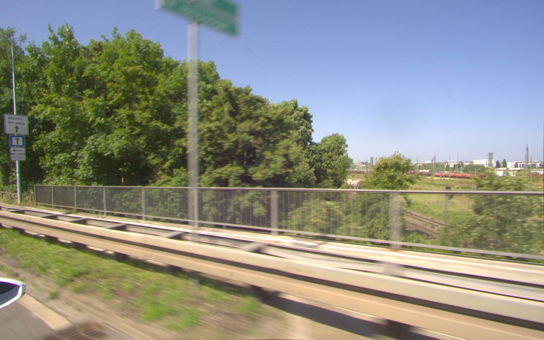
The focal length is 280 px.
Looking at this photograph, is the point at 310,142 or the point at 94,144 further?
the point at 310,142

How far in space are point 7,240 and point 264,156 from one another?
8133 millimetres

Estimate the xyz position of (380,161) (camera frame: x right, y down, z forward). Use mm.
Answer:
(12528, -1466, 32259)

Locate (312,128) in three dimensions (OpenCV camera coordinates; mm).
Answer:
(6914, -7711, 48048)

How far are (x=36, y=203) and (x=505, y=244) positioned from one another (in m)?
24.5

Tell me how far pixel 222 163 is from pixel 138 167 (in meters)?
4.38

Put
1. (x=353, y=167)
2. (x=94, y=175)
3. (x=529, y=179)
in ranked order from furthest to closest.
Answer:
(x=353, y=167), (x=529, y=179), (x=94, y=175)

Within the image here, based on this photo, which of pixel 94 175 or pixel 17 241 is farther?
pixel 94 175

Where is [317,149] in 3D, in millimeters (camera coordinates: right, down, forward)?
(7423, -4114, 45641)

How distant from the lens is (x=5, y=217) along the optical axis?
666 centimetres

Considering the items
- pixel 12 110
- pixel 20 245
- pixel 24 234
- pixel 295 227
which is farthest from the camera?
pixel 12 110

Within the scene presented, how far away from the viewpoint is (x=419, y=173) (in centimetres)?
3096

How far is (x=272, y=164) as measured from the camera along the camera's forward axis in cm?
1137

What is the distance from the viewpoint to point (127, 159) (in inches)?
528

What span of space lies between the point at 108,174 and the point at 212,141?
536 cm

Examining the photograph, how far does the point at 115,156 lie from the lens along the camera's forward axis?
11119 millimetres

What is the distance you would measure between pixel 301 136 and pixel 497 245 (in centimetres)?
3174

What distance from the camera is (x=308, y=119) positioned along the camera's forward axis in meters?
48.5

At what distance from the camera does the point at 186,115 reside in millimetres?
14545

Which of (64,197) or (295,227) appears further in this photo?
(64,197)

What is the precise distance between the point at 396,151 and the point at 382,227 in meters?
10.8

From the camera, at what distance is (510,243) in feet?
46.9

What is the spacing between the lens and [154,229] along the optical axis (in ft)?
23.8
